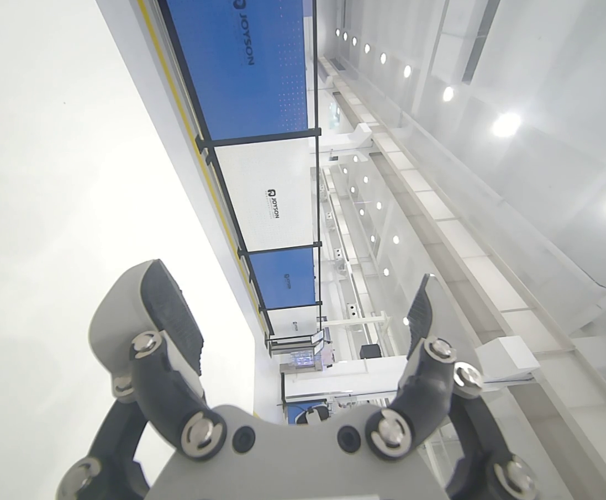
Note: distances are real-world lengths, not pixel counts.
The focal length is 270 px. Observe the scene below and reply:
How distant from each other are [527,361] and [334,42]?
26.451 feet

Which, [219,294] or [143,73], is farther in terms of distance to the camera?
[143,73]

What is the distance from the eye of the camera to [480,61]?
325.5 cm

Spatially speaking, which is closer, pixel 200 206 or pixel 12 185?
pixel 12 185

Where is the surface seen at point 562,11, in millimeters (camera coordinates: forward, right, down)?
(2254, 2388, -2209)

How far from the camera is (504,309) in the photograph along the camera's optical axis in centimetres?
292.7

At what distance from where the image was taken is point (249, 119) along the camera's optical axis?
2.231 m

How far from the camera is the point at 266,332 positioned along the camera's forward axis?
4.120 metres

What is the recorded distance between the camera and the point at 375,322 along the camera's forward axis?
516.4 centimetres

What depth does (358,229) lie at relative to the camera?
6365 mm

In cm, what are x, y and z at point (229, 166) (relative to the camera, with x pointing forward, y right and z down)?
(228.4, -66.5, -75.2)

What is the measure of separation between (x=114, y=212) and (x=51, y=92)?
0.407ft

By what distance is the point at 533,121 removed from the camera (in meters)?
2.723

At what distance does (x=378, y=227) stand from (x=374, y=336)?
2356 millimetres

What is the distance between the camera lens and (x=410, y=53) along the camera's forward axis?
4.493m

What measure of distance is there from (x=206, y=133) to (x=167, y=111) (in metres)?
0.510

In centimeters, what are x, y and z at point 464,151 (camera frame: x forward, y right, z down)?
(369.7, 230.8, -141.1)

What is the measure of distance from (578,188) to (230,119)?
10.788 feet

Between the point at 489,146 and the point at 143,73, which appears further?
the point at 489,146

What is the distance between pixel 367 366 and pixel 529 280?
2.463m

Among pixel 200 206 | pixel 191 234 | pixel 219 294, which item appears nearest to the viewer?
pixel 191 234

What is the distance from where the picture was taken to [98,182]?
0.897 feet

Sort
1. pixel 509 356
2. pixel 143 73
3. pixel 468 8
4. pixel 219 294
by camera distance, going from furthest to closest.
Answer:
pixel 468 8 > pixel 509 356 > pixel 143 73 > pixel 219 294
